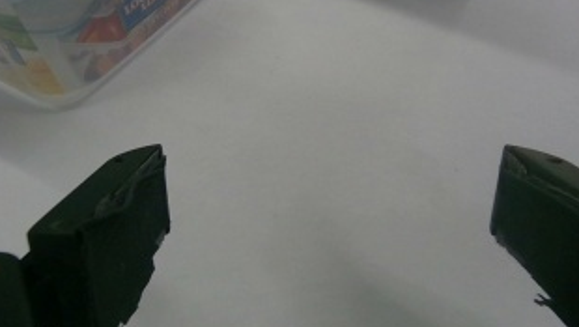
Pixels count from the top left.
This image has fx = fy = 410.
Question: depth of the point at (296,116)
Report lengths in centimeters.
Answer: Approx. 17.2 cm

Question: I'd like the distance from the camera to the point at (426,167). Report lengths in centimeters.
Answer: Approx. 16.1 cm

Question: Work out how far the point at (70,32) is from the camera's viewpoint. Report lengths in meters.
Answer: Approx. 0.151 m

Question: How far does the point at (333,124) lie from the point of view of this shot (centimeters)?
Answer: Approx. 17.1 cm

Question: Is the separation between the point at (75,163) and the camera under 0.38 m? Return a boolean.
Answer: True

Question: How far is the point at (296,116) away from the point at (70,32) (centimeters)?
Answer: Approx. 9.3 cm

